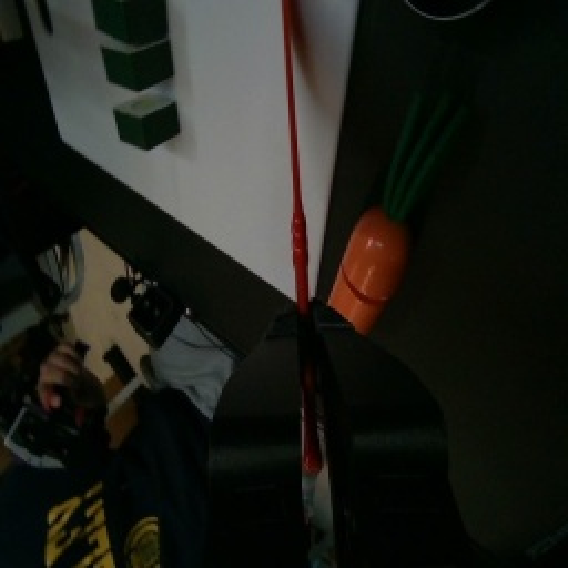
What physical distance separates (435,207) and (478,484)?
18.1 centimetres

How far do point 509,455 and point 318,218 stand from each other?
0.183m

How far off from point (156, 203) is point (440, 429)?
333mm

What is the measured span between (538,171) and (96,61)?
0.339 m

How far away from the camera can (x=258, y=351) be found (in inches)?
4.11

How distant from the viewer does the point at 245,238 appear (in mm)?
297

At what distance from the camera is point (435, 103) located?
0.171m

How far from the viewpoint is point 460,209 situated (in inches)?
7.38

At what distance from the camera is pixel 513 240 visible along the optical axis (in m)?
0.179

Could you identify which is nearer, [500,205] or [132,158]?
[500,205]

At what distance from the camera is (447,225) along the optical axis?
195mm

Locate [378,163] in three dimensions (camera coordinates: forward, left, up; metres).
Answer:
(0.202, -0.054, 0.053)

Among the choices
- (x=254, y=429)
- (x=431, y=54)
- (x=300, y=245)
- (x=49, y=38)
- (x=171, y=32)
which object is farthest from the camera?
(x=49, y=38)

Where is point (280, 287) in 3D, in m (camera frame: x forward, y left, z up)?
(0.299, 0.005, -0.002)

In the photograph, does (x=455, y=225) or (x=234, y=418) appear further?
(x=455, y=225)

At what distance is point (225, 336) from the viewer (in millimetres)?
390

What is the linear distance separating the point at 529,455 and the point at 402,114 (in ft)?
0.625

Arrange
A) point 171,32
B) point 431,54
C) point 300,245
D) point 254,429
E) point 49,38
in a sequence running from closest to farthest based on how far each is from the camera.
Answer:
point 254,429 → point 300,245 → point 431,54 → point 171,32 → point 49,38

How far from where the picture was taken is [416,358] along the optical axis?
0.818 ft

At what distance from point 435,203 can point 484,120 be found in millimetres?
40

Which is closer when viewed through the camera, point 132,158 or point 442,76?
point 442,76

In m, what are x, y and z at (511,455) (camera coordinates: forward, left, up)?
(0.239, -0.157, -0.089)

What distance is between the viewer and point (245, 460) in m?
0.070
